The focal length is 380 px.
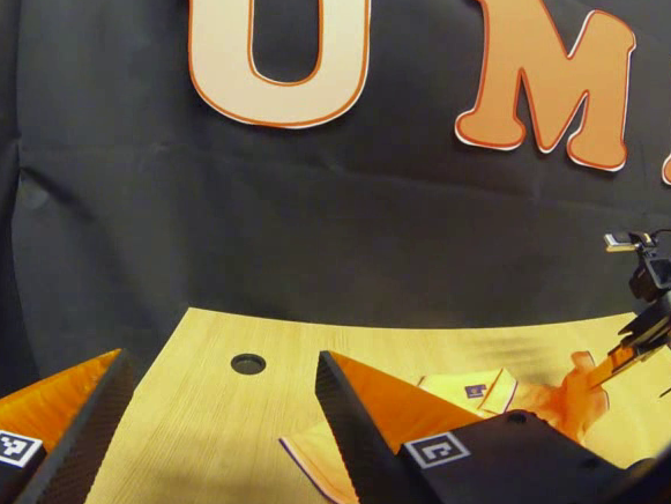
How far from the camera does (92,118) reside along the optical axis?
0.425 metres

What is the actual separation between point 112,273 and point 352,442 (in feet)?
1.814

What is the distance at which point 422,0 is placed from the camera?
15.31 inches

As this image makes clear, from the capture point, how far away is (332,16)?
408mm

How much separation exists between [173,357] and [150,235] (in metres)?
0.228

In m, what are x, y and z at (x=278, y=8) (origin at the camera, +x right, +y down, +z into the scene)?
(-0.054, -0.380, 0.408)

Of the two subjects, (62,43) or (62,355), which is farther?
(62,355)

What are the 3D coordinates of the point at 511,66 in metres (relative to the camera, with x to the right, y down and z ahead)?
(0.270, -0.267, 0.417)

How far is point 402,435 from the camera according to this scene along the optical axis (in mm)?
97

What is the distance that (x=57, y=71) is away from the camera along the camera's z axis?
37.7cm

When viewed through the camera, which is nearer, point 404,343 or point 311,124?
point 311,124

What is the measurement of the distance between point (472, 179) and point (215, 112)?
390 millimetres

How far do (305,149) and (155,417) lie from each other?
1.519 feet

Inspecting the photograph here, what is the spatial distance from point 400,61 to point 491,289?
1.426 feet

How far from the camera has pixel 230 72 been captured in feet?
1.461

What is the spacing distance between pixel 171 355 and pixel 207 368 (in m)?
0.065

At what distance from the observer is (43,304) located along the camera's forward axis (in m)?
0.485

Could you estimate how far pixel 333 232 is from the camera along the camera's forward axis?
0.565 m

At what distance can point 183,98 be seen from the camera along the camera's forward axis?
459 mm

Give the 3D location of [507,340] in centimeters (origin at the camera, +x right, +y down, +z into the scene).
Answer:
(33.7, 19.5, 63.4)

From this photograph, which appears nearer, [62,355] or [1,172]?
[1,172]
